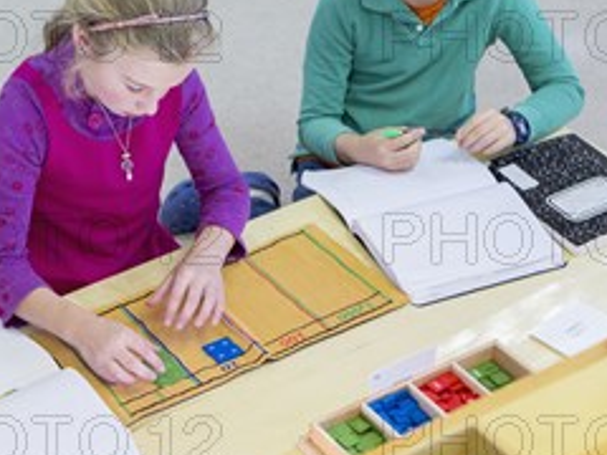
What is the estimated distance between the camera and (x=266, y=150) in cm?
388

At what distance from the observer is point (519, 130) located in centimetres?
285

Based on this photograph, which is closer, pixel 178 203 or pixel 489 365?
pixel 489 365

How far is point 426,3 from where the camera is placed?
2.98 metres

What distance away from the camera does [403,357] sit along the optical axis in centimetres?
241

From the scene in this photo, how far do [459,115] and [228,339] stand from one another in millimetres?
924

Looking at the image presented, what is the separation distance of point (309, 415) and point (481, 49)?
1.02 m

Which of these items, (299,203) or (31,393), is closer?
(31,393)

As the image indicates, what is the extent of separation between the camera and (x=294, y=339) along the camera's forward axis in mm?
2430

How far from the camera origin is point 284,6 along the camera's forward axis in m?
4.42

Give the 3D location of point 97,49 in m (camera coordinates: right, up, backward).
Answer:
(-0.29, 0.25, -2.31)

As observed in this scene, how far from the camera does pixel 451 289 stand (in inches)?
99.7

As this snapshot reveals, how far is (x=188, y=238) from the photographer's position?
2.87 m

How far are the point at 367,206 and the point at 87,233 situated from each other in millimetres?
459

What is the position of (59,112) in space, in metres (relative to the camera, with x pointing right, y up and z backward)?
(-0.37, 0.17, -2.48)

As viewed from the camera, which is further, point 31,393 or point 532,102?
point 532,102

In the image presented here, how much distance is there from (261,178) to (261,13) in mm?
1359

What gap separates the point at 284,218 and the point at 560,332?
488 millimetres

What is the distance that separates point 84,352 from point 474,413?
862 millimetres

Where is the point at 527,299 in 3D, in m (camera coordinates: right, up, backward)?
(0.34, -0.11, -2.55)

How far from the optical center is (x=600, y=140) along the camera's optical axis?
397cm
